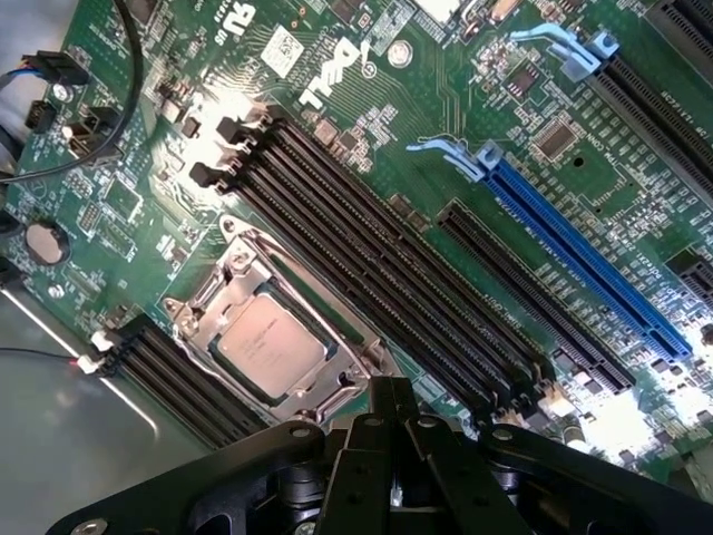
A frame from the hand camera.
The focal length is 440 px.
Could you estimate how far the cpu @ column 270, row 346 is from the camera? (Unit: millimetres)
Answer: I'd say 193 mm.
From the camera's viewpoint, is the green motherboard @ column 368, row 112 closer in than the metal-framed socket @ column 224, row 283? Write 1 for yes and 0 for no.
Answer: 1
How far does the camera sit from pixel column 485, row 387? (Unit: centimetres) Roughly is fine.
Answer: Somewhere near 17 cm.
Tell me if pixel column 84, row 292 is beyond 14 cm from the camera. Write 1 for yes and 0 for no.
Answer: 1
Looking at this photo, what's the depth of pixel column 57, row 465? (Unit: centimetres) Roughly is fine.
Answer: Approximately 20 cm.
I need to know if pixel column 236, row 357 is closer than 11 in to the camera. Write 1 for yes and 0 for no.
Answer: 1
